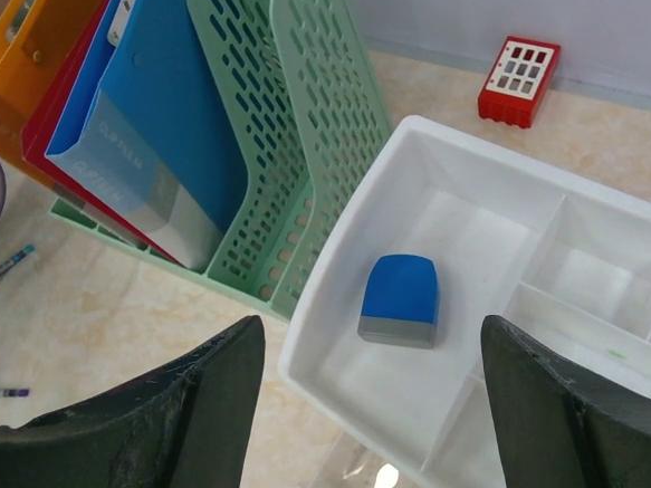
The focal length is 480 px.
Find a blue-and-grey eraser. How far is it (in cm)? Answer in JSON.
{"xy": [400, 300], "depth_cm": 28.1}
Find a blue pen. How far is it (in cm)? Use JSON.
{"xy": [21, 255], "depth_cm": 66.0}
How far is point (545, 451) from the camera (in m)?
0.093
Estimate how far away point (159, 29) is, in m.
0.328
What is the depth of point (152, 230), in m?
0.386
